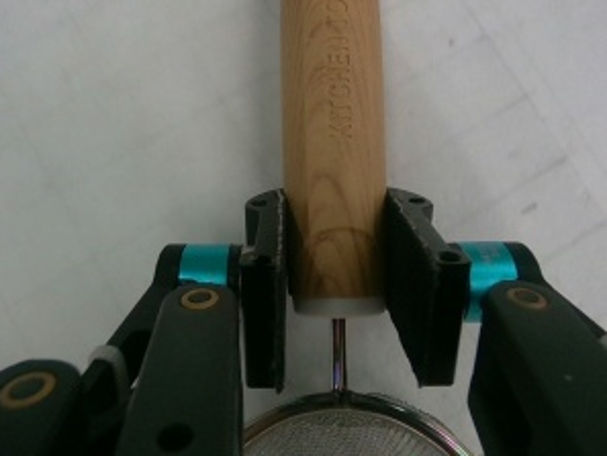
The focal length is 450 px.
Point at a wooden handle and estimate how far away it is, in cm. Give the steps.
Pixel: (332, 29)
Edges: (285, 141), (383, 139)
Apparent size = √((383 - 285)² + (141 - 139)²) = 98 px
Real size ≈ 2.0 cm
Distance from the camera = focal length × real size / apparent size = 450 × 2.0 / 98 = 9.2 cm
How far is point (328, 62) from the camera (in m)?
0.092
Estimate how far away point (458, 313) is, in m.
0.067
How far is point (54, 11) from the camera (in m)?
0.118
